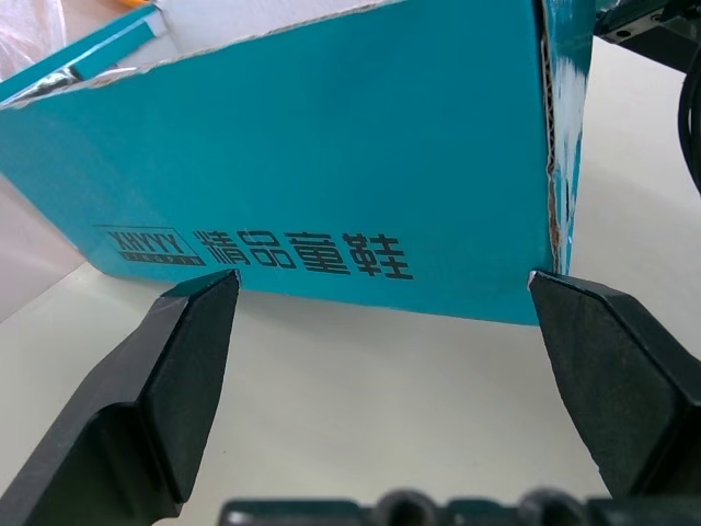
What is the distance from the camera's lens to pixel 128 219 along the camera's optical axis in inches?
7.18

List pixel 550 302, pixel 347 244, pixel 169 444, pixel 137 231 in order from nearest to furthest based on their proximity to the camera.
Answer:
pixel 169 444 < pixel 550 302 < pixel 347 244 < pixel 137 231

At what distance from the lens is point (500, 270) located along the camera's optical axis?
11.0 centimetres

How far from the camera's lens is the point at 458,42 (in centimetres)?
7.6

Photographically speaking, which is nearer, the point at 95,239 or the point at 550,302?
the point at 550,302

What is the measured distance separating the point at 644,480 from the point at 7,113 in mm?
218

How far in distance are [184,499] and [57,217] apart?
200 millimetres

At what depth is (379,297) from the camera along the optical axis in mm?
148

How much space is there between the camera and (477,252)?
110 millimetres

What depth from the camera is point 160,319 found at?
73 mm

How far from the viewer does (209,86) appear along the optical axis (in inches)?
4.08

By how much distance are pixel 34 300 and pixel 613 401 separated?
280 mm

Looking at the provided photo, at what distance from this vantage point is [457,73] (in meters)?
0.08

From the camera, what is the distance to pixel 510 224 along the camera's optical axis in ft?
0.33

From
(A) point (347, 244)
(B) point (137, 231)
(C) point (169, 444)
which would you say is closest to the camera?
(C) point (169, 444)

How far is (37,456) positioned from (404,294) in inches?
4.08

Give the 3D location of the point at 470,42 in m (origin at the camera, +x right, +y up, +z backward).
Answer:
(0.021, 0.039, -0.075)

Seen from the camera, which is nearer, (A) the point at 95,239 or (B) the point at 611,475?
(B) the point at 611,475

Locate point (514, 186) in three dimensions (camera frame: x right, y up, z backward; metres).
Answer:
(0.035, 0.017, -0.093)

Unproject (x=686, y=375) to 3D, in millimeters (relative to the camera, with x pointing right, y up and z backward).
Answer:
(49, -16, -61)

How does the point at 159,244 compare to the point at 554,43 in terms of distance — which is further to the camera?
the point at 159,244

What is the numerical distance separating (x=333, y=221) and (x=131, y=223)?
104 millimetres

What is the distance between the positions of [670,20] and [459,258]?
0.15m
